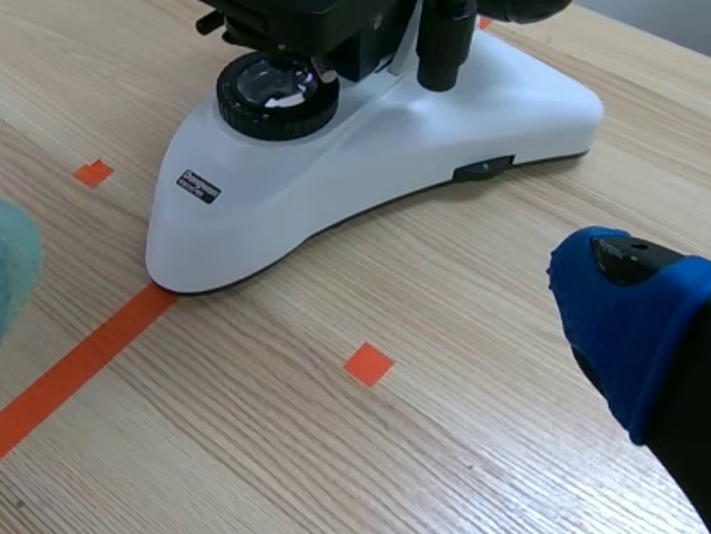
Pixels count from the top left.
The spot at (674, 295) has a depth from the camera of eighty-nine millimetres.
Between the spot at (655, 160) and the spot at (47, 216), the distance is three hundred ninety-eight millimetres.
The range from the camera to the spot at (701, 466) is eighty-seven millimetres.
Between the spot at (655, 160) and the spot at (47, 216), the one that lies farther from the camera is the spot at (655, 160).
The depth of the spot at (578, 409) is three hundred forty-four millimetres.
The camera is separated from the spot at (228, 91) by three hundred forty-one millimetres.
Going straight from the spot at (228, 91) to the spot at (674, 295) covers two hundred ninety-one millimetres.
